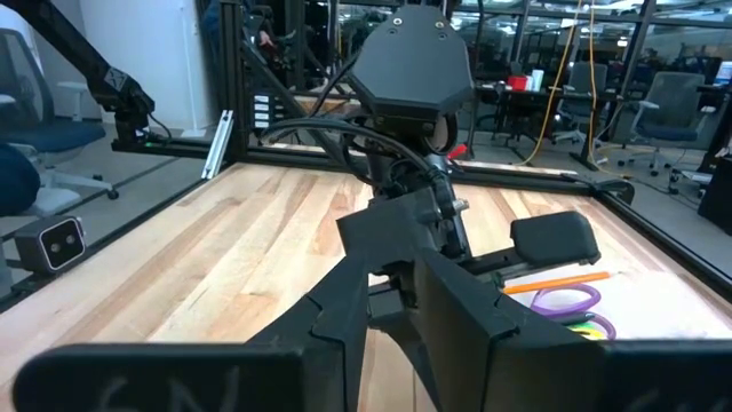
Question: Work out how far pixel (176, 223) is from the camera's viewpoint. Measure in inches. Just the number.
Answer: 20.0

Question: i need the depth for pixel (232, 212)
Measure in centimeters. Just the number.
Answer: 55.6

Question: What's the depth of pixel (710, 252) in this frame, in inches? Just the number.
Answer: 90.6

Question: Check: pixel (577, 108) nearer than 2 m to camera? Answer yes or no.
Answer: No.

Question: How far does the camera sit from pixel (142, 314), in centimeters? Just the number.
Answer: 33.6

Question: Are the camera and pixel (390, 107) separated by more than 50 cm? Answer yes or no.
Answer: No.

